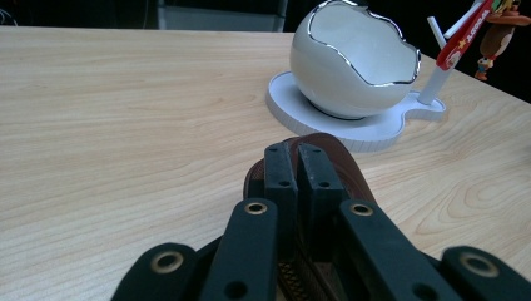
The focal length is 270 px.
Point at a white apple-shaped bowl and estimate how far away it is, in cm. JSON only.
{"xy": [352, 40], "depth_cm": 32.4}
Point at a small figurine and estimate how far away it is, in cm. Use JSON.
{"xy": [506, 18], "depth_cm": 28.2}
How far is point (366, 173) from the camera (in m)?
0.26
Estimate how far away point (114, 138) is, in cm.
23.1
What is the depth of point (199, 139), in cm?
25.1
